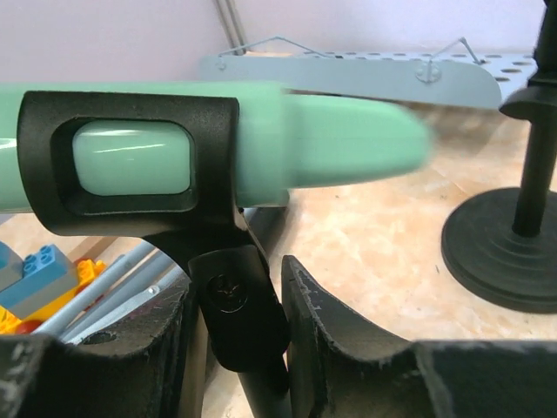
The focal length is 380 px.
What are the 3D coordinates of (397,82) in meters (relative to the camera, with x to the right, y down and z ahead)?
(0.111, -0.119, 0.360)

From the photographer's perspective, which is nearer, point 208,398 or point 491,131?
point 208,398

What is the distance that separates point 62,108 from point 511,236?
0.300 m

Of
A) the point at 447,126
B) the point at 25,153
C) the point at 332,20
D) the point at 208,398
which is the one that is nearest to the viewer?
the point at 208,398

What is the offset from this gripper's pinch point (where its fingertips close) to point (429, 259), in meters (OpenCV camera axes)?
(0.134, 0.020, 0.162)

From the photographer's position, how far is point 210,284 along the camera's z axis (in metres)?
0.096

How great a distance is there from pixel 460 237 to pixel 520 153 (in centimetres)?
13.6

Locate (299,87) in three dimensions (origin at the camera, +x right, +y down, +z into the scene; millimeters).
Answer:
(24, -140, 436)

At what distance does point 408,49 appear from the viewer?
60.5 cm

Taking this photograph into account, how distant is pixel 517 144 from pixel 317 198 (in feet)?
0.665

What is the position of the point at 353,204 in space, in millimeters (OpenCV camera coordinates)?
(75, -5, 382)

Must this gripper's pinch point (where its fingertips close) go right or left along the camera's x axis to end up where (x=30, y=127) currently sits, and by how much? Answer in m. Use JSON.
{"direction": "left", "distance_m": 0.039}

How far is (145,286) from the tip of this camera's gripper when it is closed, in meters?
0.225

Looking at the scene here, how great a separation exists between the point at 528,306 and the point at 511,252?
0.125 feet

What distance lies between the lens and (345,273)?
32.4 cm

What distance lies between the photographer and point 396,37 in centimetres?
60.6

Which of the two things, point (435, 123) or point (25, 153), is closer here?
point (25, 153)

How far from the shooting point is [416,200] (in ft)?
1.190

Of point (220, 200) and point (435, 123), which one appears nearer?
point (220, 200)

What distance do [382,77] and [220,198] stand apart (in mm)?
332

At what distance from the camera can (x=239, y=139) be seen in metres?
0.082

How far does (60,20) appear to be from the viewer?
0.596 metres

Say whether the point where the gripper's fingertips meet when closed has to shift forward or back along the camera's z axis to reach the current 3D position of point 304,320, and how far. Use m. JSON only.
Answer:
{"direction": "back", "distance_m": 0.060}

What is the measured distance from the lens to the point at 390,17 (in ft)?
1.943

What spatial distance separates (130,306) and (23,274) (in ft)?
0.377

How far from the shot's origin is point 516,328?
254mm

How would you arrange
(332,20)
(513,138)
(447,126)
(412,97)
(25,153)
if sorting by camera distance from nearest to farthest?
(25,153) < (412,97) < (513,138) < (447,126) < (332,20)
